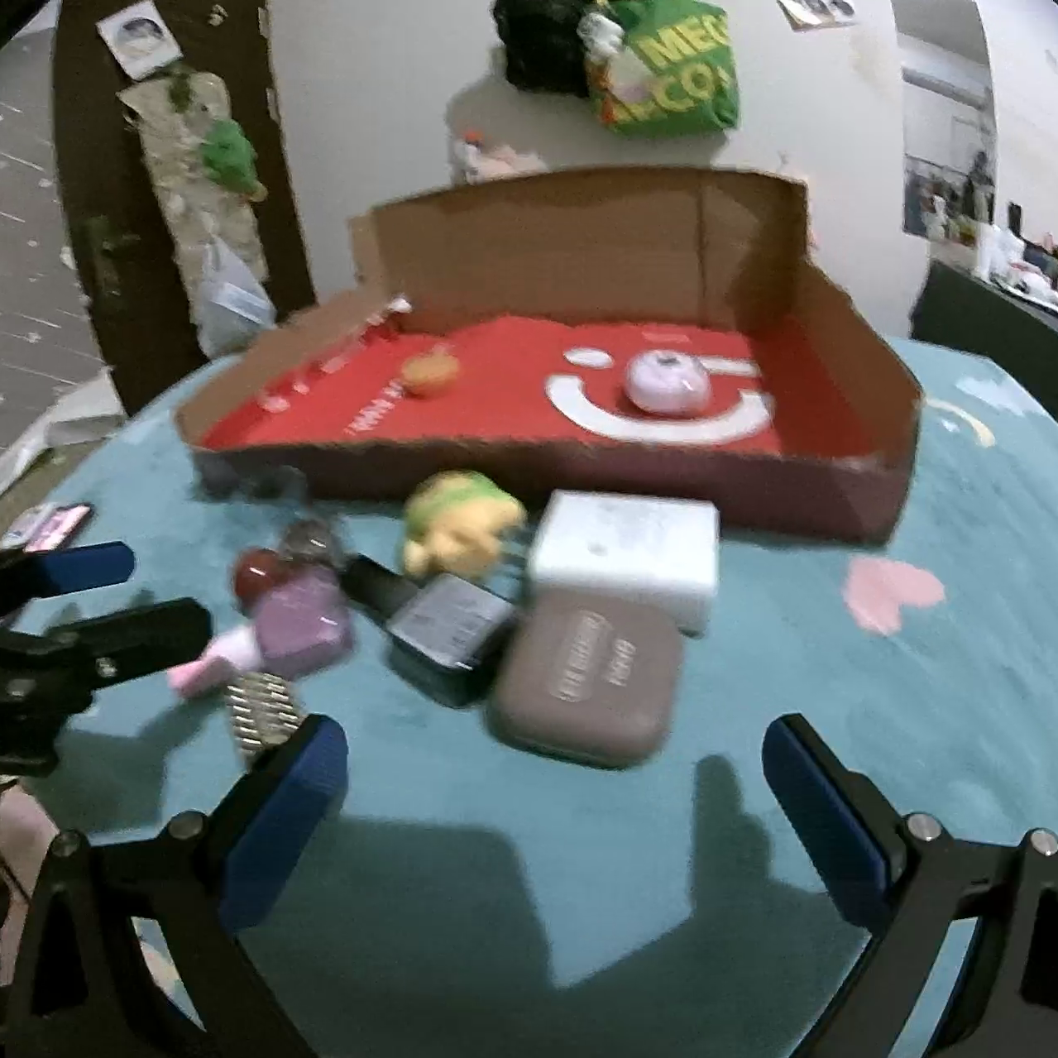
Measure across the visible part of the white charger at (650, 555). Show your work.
True span: about 6.0 cm
Edges: (538, 529), (717, 571)
Span in the image = sqrt((717 - 538)^2 + (571 - 529)^2) = 184 px
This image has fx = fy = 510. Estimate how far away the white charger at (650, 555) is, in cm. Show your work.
Distance from the camera = focal length * true span / span in the image = 510 * 6.0 / 184 = 16.6 cm
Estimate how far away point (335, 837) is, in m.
0.119
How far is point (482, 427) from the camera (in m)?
0.266
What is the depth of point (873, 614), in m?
0.156
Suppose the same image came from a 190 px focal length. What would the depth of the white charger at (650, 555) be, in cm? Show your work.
Distance from the camera = focal length * true span / span in the image = 190 * 6.0 / 184 = 6.2 cm
